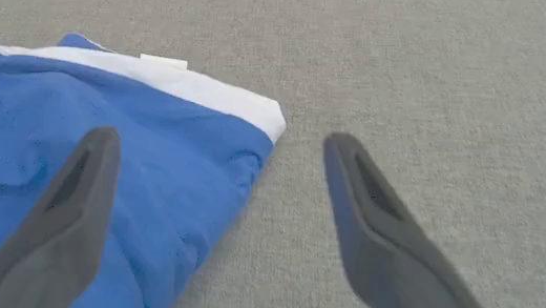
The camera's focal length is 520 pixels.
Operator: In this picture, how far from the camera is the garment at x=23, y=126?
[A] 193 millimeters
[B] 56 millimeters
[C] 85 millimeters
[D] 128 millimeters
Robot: A
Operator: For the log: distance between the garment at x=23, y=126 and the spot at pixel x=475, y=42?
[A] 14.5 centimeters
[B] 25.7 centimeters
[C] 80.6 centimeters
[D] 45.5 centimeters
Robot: B
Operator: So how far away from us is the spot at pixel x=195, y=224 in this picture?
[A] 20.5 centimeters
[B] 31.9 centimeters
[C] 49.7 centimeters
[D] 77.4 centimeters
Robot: A
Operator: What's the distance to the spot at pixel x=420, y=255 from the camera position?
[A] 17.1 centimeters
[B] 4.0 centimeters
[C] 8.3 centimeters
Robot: C
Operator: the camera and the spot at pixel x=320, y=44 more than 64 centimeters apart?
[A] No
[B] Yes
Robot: A
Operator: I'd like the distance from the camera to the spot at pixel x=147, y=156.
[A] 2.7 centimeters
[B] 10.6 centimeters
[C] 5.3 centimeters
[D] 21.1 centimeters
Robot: D
